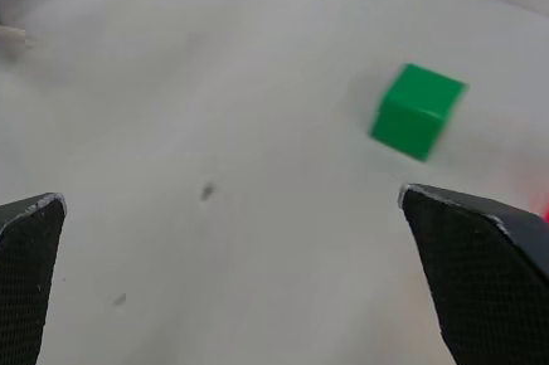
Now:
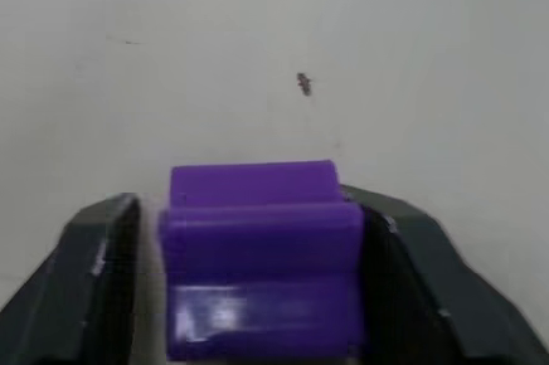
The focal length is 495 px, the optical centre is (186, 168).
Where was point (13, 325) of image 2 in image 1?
on the gripper
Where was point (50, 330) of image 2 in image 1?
on the gripper
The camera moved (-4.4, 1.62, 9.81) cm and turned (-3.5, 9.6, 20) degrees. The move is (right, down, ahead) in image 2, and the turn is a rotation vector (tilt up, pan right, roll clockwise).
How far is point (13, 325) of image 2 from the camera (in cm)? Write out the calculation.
In image 1: it moves with the camera, so can't triangulate
Estimated depth ≈ 6.3 cm
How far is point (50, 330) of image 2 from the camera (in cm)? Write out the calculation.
In image 1: it moves with the camera, so can't triangulate
Estimated depth ≈ 6.1 cm
